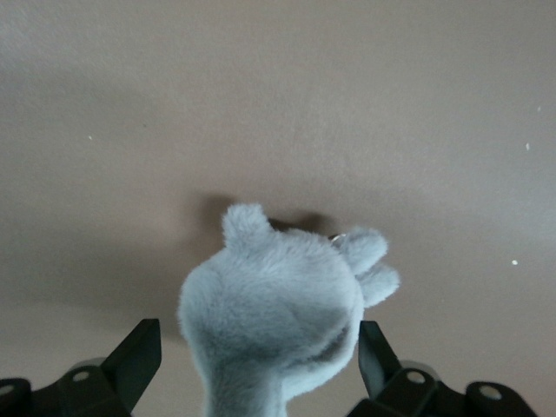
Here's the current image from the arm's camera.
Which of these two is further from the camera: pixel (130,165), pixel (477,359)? That's pixel (477,359).
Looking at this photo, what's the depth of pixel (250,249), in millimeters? Approximately 152 mm.
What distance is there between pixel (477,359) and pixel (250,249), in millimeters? About 225 mm apart.
